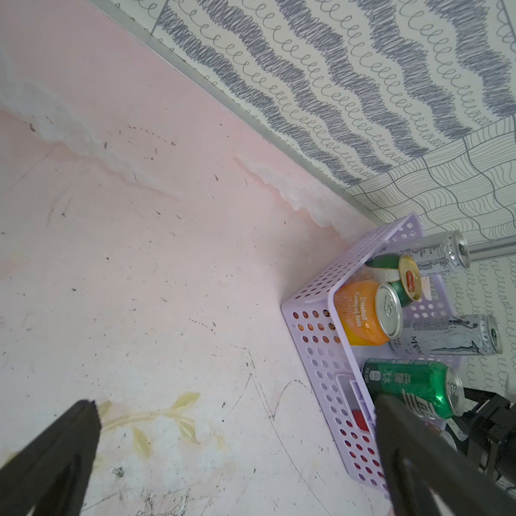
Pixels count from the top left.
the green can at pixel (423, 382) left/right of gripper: right
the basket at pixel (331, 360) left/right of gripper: right
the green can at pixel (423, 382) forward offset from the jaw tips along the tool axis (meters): 0.18
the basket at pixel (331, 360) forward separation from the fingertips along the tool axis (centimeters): 18
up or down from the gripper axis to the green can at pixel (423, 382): down
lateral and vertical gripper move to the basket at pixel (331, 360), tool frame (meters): 0.11 right, then 0.17 down
